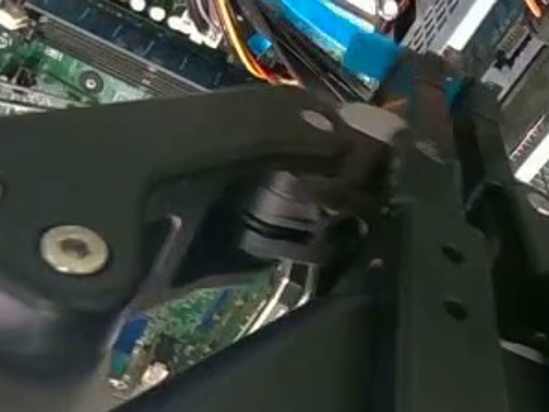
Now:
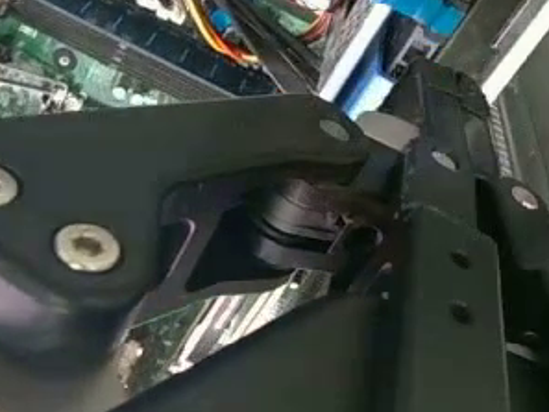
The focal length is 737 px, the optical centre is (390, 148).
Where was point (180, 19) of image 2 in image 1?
[214, 43]
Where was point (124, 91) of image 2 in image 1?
hidden
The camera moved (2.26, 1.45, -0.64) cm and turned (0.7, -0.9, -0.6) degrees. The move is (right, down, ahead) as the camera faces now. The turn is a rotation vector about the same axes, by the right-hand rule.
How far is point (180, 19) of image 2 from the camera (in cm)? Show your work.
Same point in image 1: (214, 43)
Lens distortion: small
With the camera's turn undone = (214, 43) rotated by (-0.7, 0.9, 0.6) degrees = (228, 51)
Shift in x = 228 − 180 = 48 px
Pixels from centre = 228 − 390 = -162 px
Depth = (focal length × move right − pixels from centre × move ahead) / shift = (737 × 2.26 − (-162) × (-0.64)) / 48 = (1665.62 − 103.68) / 48 = 1561.94 / 48 = 32.5 cm
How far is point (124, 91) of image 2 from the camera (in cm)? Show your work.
Same point in image 1: hidden, so can't triangulate
Depth ≈ 37.0 cm
